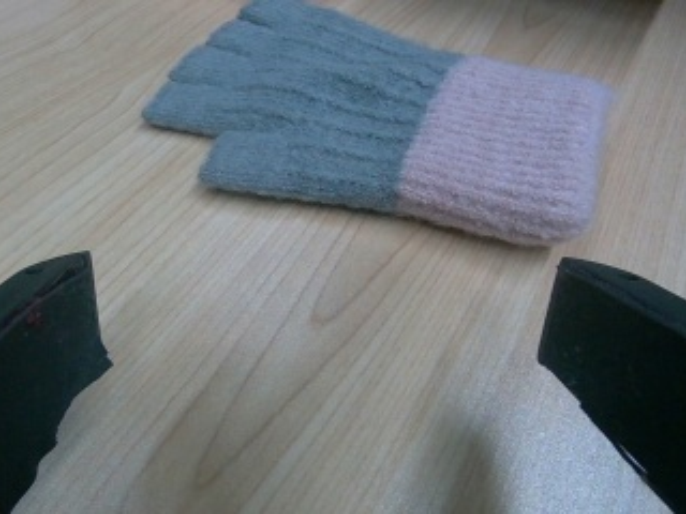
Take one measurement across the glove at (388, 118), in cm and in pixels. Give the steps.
Physical size ~ 15.3 cm
Endpoints: (170, 78), (596, 157)
Apparent size = sqrt((596 - 170)**2 + (157 - 78)**2) = 433 px
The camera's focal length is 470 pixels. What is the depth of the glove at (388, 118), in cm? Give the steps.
Distance = focal length * physical size / apparent size = 470 * 15.3 / 433 = 16.6 cm
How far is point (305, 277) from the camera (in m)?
0.137
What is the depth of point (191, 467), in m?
0.106
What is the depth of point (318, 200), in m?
0.149
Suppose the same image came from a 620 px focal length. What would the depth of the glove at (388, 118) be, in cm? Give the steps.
Distance = focal length * physical size / apparent size = 620 * 15.3 / 433 = 21.9 cm
